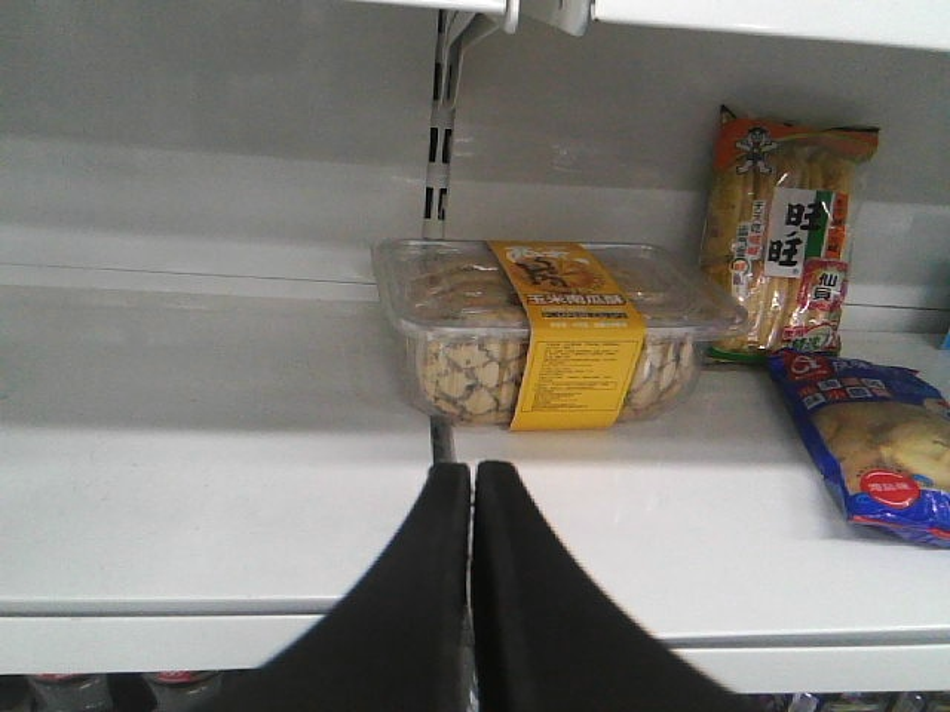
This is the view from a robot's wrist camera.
The Euclidean distance from the gripper fingertips to the yellow label located at (x=588, y=330) is 344mm.
